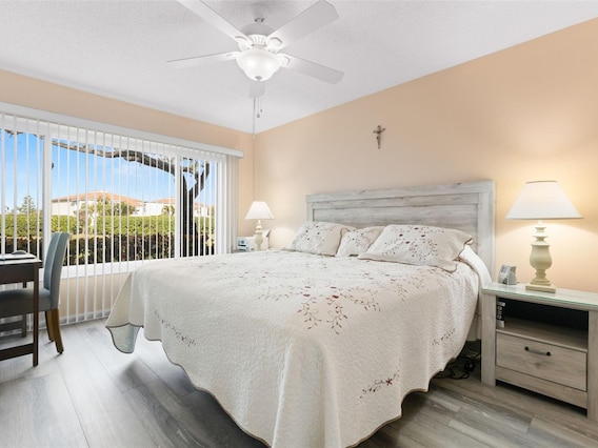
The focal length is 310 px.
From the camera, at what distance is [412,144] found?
3035mm

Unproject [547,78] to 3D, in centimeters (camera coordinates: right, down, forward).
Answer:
(184, -108, 227)

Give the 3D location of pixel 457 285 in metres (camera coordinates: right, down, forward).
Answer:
(1.04, 0.40, 2.02)

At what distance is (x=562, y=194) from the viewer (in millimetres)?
1939

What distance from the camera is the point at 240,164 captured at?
15.5ft

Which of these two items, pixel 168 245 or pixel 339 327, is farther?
pixel 168 245

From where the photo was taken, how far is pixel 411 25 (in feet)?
7.10

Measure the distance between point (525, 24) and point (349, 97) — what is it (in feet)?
5.40

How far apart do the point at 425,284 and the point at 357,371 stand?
2.62 ft

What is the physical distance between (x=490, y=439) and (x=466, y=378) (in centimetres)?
64

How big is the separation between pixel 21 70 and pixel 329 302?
3558mm

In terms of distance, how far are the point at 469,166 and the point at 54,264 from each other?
11.5 feet

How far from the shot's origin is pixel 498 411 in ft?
5.66

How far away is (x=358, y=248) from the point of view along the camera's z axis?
283 centimetres

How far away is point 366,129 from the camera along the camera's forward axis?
340 cm

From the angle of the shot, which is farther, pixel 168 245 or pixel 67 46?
pixel 168 245

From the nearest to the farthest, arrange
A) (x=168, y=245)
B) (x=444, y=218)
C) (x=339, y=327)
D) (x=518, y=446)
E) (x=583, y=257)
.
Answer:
(x=339, y=327) < (x=518, y=446) < (x=583, y=257) < (x=444, y=218) < (x=168, y=245)

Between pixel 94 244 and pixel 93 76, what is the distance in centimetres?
169

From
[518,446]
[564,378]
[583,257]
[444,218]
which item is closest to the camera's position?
[518,446]

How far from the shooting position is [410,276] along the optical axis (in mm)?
1851

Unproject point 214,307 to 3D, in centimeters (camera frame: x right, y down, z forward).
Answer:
(-40, 39, 147)

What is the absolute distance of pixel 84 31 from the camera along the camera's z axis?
226 centimetres

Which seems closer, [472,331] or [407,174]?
[472,331]
